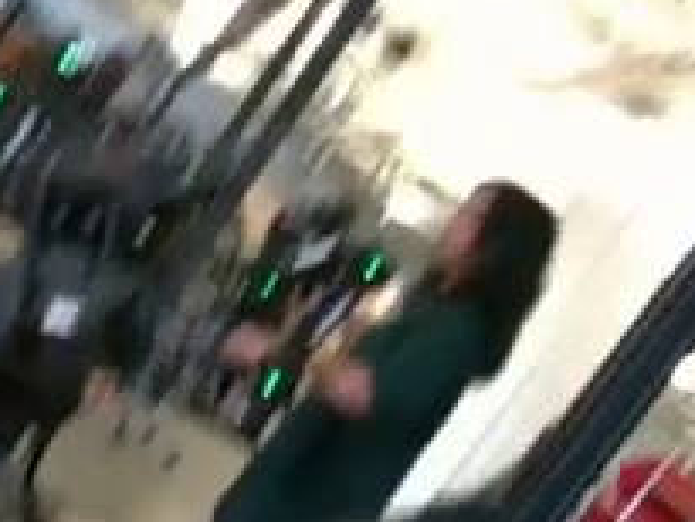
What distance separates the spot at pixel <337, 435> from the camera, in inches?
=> ~77.1 in
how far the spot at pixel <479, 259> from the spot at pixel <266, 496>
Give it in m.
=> ~0.572 m
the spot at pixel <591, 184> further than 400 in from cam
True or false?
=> false
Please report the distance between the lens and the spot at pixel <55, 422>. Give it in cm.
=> ~75.0 cm
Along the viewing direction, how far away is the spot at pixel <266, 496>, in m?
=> ~2.009 m
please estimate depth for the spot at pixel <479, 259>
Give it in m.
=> ~2.029 m
